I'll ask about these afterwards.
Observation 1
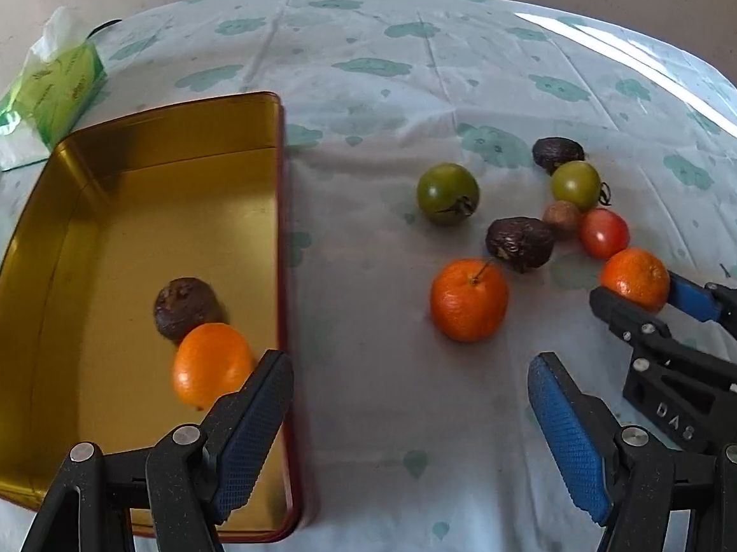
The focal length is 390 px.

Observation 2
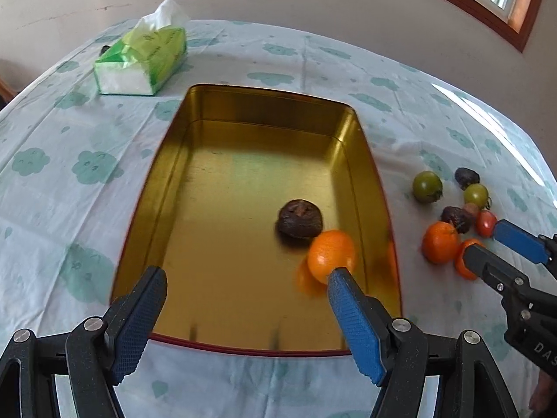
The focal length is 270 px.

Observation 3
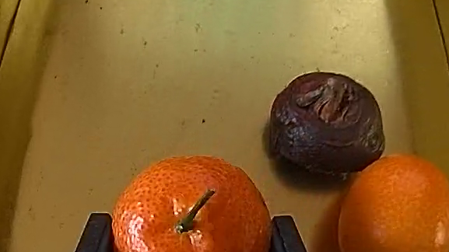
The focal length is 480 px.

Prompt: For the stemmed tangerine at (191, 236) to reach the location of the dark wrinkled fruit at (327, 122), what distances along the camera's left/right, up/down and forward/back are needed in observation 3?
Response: Right: 4.1 centimetres, up: 2.3 centimetres and forward: 3.8 centimetres

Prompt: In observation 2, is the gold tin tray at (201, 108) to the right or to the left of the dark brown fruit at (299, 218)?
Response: Left

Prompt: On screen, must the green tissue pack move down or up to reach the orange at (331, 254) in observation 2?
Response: Down

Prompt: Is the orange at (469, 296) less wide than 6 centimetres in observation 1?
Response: Yes

